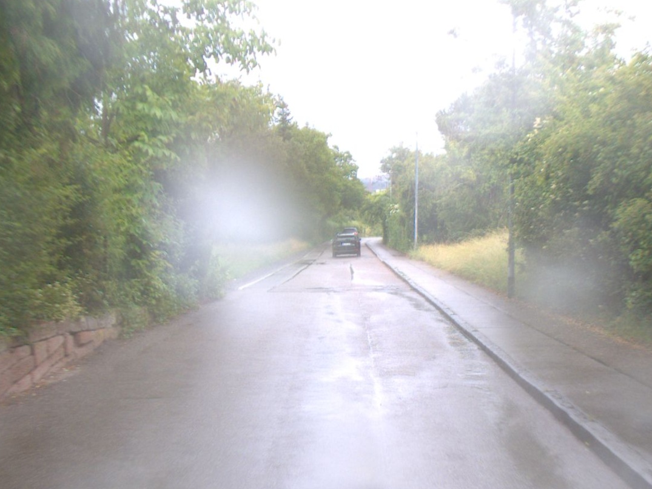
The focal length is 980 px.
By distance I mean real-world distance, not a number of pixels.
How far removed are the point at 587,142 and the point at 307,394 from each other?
568 centimetres

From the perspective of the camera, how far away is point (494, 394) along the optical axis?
983 centimetres

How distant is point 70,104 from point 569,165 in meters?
7.06

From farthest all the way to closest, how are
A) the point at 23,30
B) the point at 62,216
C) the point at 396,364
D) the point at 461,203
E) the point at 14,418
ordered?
the point at 461,203 > the point at 396,364 > the point at 62,216 > the point at 14,418 > the point at 23,30

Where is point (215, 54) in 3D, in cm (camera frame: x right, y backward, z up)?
(-179, -1600, 295)

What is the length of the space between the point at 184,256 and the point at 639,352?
32.1 feet

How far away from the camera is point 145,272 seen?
15510 mm

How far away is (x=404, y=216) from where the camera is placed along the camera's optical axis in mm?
59673

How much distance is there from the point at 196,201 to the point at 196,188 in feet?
2.00

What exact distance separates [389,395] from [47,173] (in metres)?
3.88

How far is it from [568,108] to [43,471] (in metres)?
11.5

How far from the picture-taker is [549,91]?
1550 cm

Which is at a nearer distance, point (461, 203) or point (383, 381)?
point (383, 381)

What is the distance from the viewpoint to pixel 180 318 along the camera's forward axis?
1679 cm

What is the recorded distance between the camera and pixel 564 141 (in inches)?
494

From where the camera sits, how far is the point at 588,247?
14219mm

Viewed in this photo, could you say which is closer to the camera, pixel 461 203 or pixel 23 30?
pixel 23 30

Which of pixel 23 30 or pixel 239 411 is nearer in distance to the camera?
pixel 23 30

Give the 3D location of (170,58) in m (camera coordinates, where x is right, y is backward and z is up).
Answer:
(-2.56, -16.20, 2.91)

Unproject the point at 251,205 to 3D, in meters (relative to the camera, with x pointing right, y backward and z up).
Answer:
(-5.33, -70.81, 2.65)

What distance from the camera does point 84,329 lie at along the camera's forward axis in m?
11.9

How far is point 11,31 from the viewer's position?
24.3 feet

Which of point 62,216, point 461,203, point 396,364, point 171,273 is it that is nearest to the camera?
point 62,216
